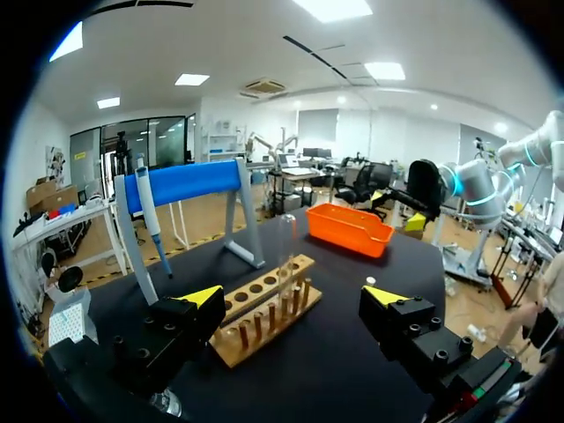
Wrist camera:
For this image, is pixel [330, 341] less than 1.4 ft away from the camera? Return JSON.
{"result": true}
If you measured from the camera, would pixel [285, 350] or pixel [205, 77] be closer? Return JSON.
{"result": "pixel [285, 350]"}
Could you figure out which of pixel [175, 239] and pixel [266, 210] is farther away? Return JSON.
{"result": "pixel [266, 210]"}
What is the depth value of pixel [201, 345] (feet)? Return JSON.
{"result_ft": 0.2}
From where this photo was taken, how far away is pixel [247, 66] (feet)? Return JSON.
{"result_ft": 7.7}
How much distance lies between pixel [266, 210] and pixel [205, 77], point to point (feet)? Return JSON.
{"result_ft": 9.5}
